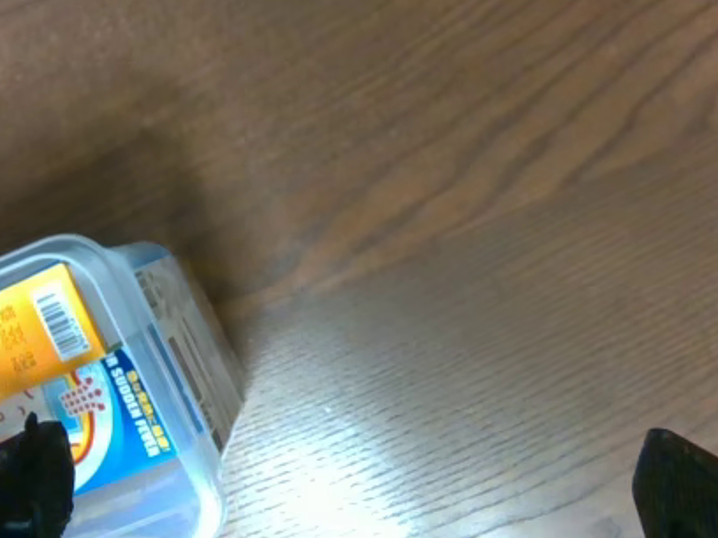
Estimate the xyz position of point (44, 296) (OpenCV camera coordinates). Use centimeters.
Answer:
(-12.0, 1.0, 21.5)

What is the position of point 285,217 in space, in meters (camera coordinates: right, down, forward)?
(-0.038, -0.027, 0.296)

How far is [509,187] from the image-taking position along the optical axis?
0.29 m

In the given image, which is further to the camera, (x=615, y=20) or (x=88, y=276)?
(x=615, y=20)

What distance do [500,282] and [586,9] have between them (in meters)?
0.14

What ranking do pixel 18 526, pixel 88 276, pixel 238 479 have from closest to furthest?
pixel 18 526 → pixel 88 276 → pixel 238 479

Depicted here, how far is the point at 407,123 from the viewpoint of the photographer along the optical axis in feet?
0.95

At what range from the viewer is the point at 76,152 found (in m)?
0.29

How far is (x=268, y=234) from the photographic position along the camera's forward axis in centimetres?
29.8

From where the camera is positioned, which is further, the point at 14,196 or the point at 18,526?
the point at 14,196

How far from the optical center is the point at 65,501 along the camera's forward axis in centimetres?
9.4

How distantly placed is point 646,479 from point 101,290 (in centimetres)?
19.3

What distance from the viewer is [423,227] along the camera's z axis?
11.70 inches

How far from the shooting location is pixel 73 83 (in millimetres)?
287

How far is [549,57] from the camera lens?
0.935ft

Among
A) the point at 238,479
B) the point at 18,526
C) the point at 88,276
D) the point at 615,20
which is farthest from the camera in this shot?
the point at 238,479

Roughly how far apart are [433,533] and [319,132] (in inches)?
9.03

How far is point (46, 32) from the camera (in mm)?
283

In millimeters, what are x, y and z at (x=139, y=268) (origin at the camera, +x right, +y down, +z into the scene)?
(-92, 0, 239)

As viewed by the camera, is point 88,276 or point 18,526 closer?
point 18,526

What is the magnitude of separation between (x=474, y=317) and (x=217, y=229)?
0.469 ft

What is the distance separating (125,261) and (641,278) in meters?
0.25

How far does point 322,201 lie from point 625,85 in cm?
16.4
